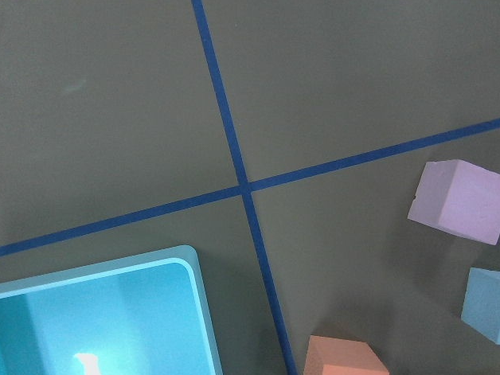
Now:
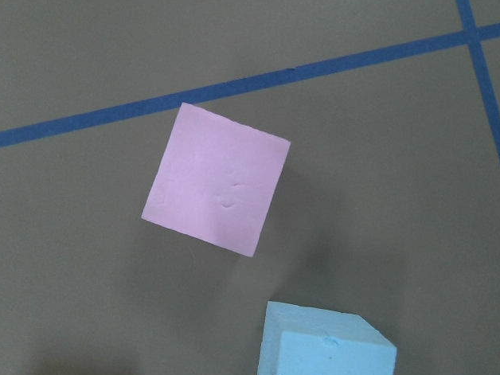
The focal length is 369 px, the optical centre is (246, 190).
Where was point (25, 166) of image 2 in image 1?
[328, 188]
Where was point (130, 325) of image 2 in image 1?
[390, 281]
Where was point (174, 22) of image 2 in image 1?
[416, 94]
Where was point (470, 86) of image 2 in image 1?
out of view
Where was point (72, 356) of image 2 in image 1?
[356, 299]
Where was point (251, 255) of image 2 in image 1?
[494, 243]
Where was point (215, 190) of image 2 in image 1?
[476, 208]
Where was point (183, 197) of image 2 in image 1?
[459, 213]
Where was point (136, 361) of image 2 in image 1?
[393, 302]
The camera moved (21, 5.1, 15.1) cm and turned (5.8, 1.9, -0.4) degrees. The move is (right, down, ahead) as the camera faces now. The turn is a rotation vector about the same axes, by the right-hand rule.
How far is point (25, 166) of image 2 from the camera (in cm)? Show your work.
Match in image 1: (328, 188)
Lens distortion: small
With the camera's turn undone = (328, 188) rotated by (-5.8, -1.9, 0.4) degrees = (315, 226)
Parallax in x = 315 - 25 = 290 px
Pixels from centre = 315 - 246 = 69 px
Depth = (focal length * move right - pixels from centre * move ahead) / parallax = (369 * 21 - 69 * 15.1) / 290 = (7749 - 1041.9) / 290 = 6707.1 / 290 = 23.1 cm
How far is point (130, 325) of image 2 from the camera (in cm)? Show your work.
Match in image 1: (390, 281)
Lens distortion: small
With the camera's turn undone = (390, 281) rotated by (-5.8, -1.9, 0.4) degrees = (379, 321)
Parallax in x = 379 - 130 = 249 px
Pixels from centre = 379 - 246 = 133 px
Depth = (focal length * move right - pixels from centre * move ahead) / parallax = (369 * 21 - 133 * 15.1) / 249 = (7749 - 2008.3) / 249 = 5740.7 / 249 = 23.1 cm
